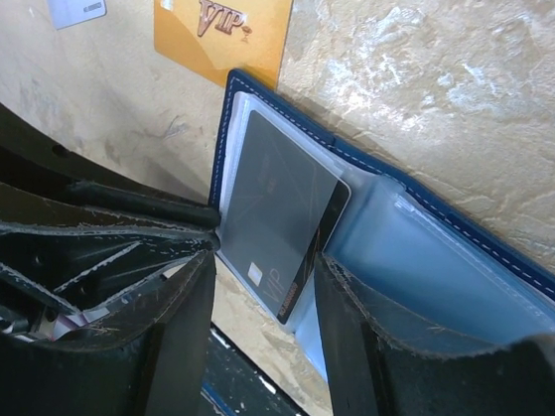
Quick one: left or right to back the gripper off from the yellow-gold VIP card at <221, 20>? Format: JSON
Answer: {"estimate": "right"}
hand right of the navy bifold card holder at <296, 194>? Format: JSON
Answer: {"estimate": false}
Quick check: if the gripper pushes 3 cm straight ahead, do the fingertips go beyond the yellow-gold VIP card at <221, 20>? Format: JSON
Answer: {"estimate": false}
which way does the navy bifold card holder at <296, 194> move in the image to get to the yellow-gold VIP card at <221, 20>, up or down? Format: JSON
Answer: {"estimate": "up"}
